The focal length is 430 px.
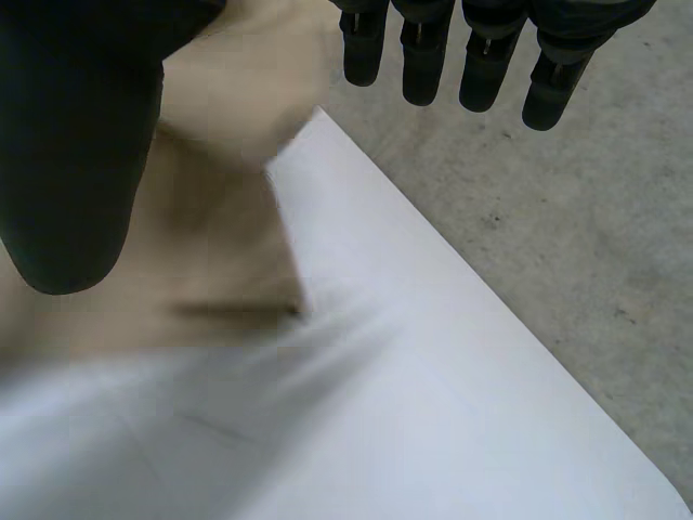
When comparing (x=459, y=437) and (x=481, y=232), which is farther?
(x=481, y=232)

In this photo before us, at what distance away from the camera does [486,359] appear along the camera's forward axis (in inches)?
20.57

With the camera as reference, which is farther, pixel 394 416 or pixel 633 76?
pixel 633 76

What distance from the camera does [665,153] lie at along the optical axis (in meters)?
0.505

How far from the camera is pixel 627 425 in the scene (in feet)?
1.883

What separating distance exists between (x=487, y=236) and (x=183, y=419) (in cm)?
48.7

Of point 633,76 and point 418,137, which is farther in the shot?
point 418,137

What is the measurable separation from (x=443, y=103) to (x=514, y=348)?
365 mm

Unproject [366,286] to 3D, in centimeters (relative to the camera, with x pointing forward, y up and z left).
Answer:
(48.8, -3.4, -2.7)

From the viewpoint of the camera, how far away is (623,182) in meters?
0.531

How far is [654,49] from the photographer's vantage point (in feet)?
1.624

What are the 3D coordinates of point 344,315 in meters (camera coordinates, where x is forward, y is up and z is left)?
(0.443, -0.061, -0.002)

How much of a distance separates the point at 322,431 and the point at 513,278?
1.305ft

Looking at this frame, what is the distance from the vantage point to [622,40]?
510 mm

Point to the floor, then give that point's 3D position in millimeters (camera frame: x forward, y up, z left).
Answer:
[564,239], at (577, 22, -302)

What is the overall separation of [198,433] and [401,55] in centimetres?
59.4

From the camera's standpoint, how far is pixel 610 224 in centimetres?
54.6

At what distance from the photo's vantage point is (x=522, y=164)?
1.937 feet
